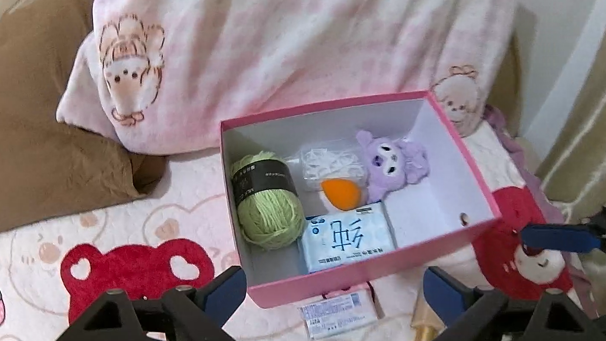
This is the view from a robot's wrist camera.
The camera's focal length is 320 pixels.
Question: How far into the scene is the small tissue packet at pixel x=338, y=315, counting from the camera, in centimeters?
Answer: 34.5 cm.

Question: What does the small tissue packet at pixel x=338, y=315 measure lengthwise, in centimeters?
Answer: 8.4 cm.

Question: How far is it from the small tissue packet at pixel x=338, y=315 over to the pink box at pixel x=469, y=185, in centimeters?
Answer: 22.4 cm.

